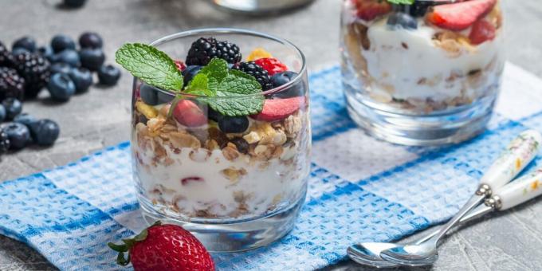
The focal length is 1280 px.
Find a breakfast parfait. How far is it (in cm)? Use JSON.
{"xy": [217, 131], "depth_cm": 56.6}
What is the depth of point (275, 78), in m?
0.583
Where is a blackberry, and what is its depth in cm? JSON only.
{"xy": [211, 52], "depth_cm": 59.6}
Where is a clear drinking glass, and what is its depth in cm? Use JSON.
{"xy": [219, 159], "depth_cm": 56.9}
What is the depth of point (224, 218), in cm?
58.5
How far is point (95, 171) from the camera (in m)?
0.677
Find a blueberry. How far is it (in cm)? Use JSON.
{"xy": [283, 81], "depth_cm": 58.0}
